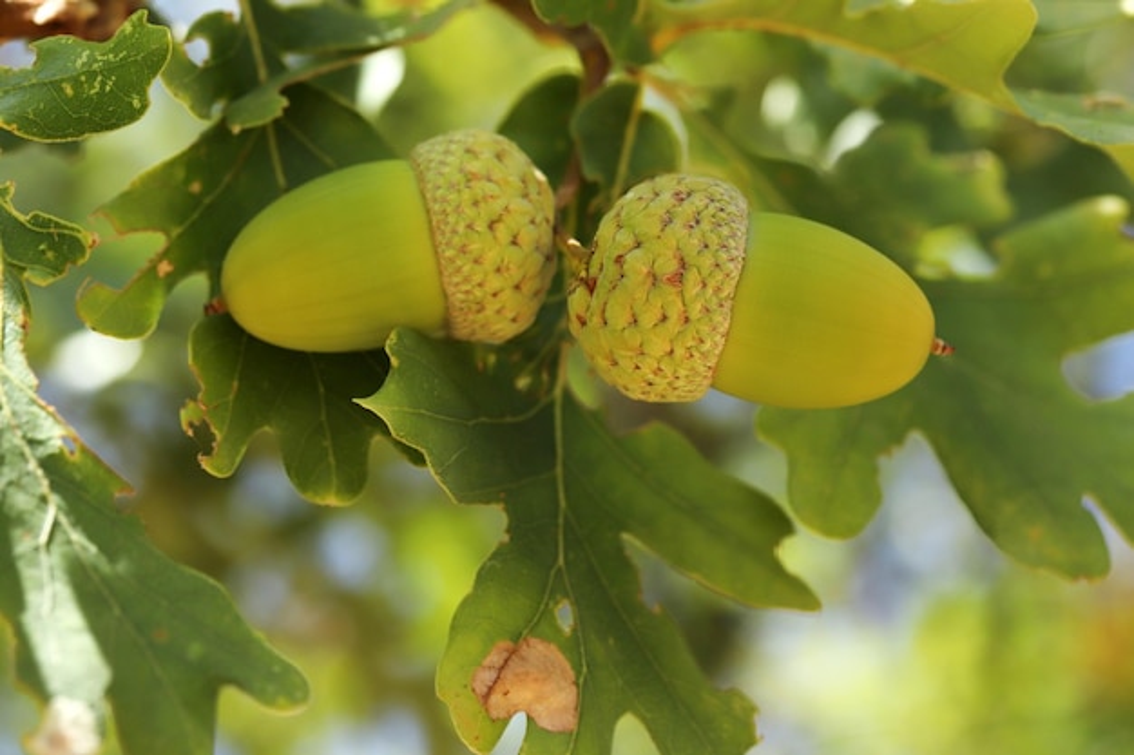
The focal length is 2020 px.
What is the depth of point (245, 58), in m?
0.199
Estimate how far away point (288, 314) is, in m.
0.176
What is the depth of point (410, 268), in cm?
17.6
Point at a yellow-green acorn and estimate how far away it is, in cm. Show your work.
Pixel: (741, 305)
Edges: (582, 272), (944, 348)
Span in the image = √((944 - 582)² + (348 - 272)²) = 370 px
Real span ≈ 3.2 cm
Depth = focal length × real span / span in the image = 2020 × 3.2 / 370 = 17.5 cm
